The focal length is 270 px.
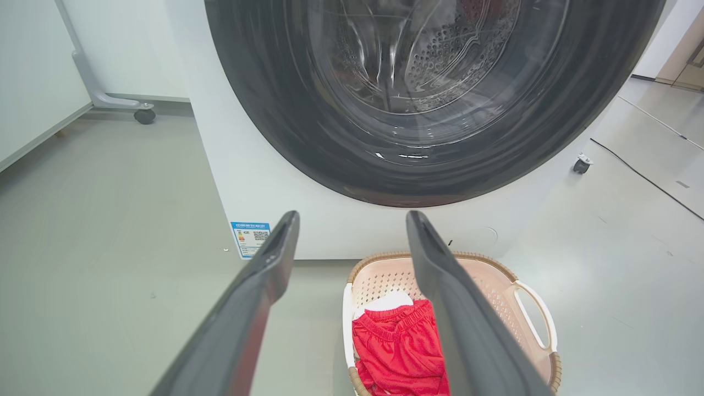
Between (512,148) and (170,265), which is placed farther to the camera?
(170,265)

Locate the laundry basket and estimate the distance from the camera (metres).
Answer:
(495, 280), 0.474 metres

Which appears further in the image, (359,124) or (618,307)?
(618,307)

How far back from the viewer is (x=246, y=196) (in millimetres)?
475

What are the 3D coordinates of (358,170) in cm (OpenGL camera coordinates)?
(0.9, 6.2, -40.9)

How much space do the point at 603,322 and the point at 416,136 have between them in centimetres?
66.5

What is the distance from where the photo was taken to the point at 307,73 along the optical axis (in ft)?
1.091

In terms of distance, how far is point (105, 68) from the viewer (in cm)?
87.2

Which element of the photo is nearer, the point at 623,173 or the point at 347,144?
the point at 347,144

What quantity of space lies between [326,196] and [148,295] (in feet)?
1.333

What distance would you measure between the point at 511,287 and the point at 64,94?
1369mm

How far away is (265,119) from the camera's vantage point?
0.355m

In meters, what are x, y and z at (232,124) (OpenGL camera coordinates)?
(-0.174, 0.126, -0.381)

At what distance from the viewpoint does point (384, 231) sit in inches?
21.69

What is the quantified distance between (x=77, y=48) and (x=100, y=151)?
385 mm

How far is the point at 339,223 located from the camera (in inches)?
20.85

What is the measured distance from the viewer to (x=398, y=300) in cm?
51.1

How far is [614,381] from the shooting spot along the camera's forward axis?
1.666 ft
